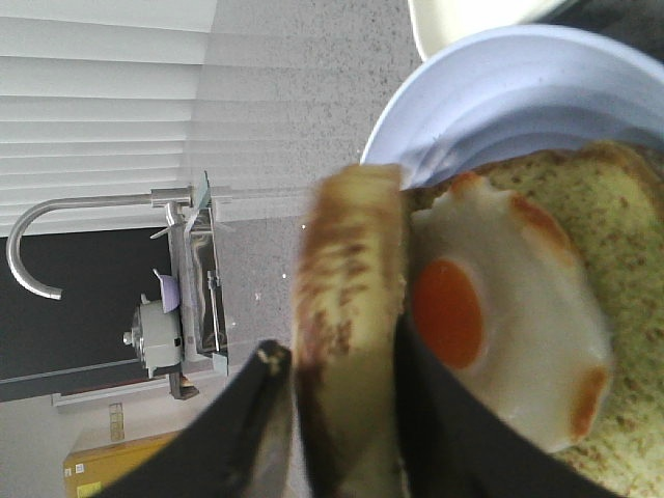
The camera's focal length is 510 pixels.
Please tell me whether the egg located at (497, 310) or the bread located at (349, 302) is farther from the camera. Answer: the egg
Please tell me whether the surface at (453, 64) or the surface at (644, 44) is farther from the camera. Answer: the surface at (453, 64)
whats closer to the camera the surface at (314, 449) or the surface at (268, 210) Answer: the surface at (314, 449)
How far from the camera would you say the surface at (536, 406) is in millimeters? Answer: 142 millimeters
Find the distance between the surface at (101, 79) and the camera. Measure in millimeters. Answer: 906 millimeters
